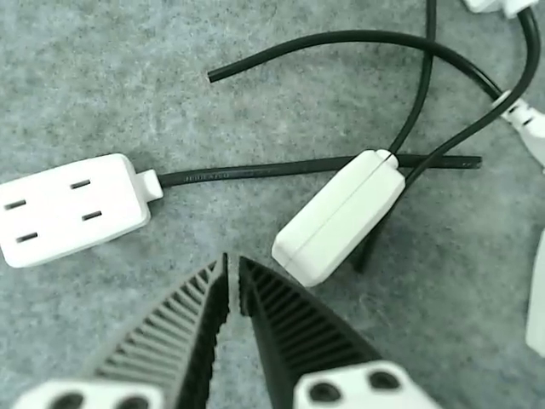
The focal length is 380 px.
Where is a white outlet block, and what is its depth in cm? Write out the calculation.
Position in the image: (68, 210)
Edge pixels: (64, 165), (90, 247)
Apparent size = sqrt((90 - 64)**2 + (247 - 165)**2) = 86 px
Actual size ~ 3.1 cm
Depth = focal length * actual size / apparent size = 380 * 3.1 / 86 = 13.7 cm
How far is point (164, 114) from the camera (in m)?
0.16
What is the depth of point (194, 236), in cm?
15.6
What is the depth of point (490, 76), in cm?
16.3
